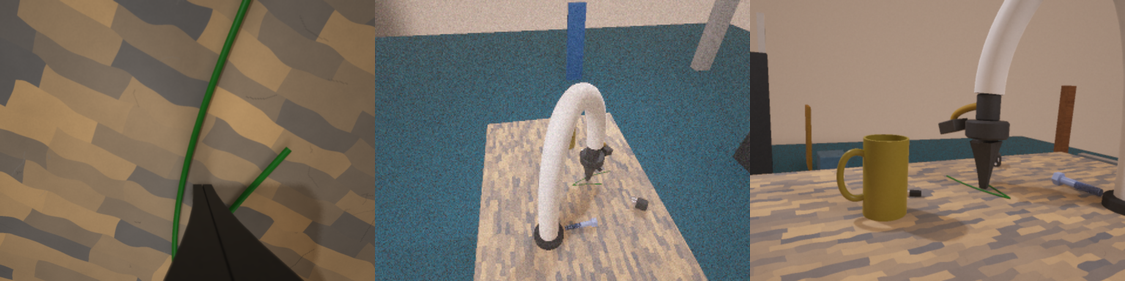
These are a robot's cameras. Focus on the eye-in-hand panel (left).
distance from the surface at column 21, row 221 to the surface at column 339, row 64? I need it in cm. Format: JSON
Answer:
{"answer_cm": 19}
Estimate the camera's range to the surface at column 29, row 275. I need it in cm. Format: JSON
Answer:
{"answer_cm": 14}
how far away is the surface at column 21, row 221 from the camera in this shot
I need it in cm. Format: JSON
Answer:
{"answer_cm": 12}
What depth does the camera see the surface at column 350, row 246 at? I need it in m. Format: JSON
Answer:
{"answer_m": 0.13}
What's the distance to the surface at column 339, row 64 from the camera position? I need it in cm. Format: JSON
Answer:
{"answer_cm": 10}
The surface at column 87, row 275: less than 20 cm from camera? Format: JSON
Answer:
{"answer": true}
